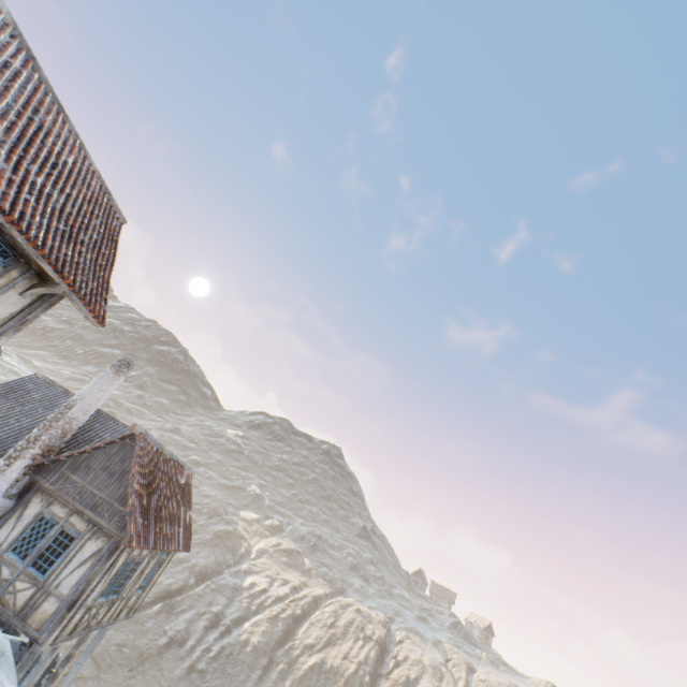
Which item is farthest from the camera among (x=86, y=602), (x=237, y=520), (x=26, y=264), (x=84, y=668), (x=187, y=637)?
(x=237, y=520)

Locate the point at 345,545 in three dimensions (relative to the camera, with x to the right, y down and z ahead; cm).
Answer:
(34, 4274, 7256)

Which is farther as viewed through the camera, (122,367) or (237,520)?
(237,520)

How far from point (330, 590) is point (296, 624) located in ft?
38.1

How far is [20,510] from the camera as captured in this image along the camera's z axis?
11500mm

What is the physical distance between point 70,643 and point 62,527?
22.7 m

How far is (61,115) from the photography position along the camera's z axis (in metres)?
7.59

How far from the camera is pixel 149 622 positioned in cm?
2959

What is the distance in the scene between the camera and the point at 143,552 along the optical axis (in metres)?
13.1

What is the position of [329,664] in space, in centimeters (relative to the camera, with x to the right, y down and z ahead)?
(-143, 3170, 3388)

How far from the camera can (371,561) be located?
244 ft

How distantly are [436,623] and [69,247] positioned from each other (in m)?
80.8

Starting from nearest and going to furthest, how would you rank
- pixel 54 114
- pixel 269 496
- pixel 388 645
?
pixel 54 114, pixel 388 645, pixel 269 496

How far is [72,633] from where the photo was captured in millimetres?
10883

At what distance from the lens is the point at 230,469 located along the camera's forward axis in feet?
247

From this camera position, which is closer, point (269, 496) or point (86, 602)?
point (86, 602)

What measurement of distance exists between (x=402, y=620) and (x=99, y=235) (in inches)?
2469

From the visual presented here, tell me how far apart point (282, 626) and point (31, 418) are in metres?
35.3

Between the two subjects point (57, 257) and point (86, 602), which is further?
point (86, 602)

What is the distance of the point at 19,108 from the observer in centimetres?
635

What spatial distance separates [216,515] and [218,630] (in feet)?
72.5

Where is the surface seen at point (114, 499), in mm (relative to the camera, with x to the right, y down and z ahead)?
(-7902, 5385, 11844)

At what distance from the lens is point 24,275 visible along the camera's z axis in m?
6.42
